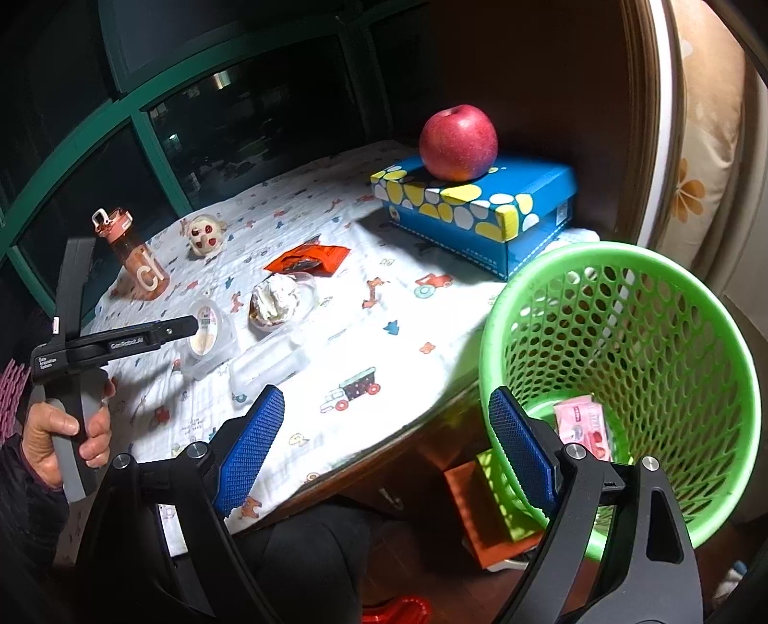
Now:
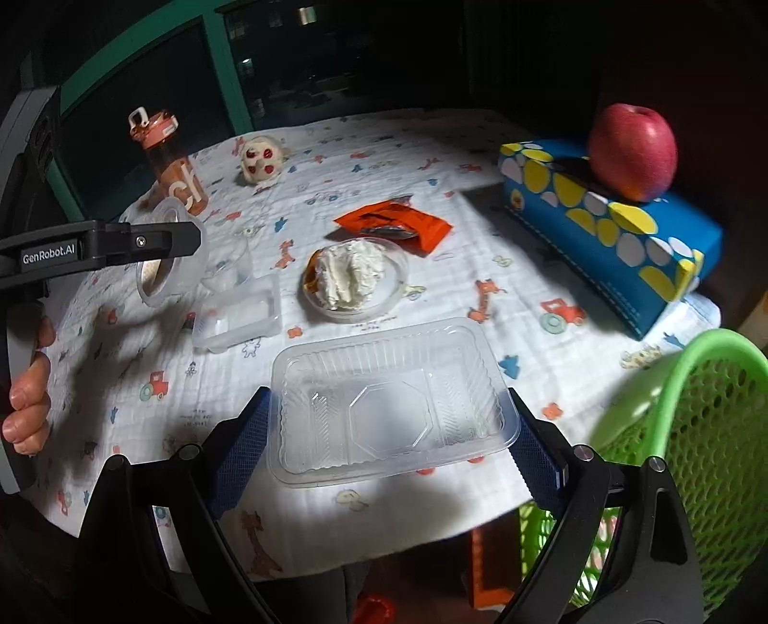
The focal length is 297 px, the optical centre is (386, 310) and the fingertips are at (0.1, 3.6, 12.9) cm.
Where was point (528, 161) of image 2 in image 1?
[387, 182]
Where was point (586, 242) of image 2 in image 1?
[438, 225]
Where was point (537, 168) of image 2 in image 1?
[393, 185]
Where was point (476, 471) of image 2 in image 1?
[377, 397]
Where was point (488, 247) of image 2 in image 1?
[376, 255]
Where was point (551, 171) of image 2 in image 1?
[402, 184]
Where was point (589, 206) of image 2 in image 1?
[429, 199]
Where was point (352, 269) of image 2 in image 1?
[272, 293]
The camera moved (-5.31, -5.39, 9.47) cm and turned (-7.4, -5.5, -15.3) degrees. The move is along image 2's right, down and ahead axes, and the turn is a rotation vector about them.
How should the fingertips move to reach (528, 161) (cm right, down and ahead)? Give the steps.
In image 1: (387, 182)
Lens distortion: too large to triangulate
Depth ≈ 23.4 cm
Right of the camera ≈ 13.6 cm
Down from the camera ≈ -14.2 cm
Offset = (right, down, depth) - fingertips = (13.6, -14.2, 23.4) - (0.1, 3.6, 12.9) = (13.5, -17.8, 10.5) cm
If I closed now, would that point be between the fingertips? no
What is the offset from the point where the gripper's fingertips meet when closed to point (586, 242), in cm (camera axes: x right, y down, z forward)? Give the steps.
In image 1: (438, 225)
Lens distortion: too large to triangulate
Depth ≈ 20.6 cm
Right of the camera ≈ 17.1 cm
Down from the camera ≈ -5.7 cm
Offset = (right, down, depth) - fingertips = (17.1, -5.7, 20.6) - (0.1, 3.6, 12.9) = (17.0, -9.3, 7.7) cm
If I closed now, would that point be between the fingertips? no
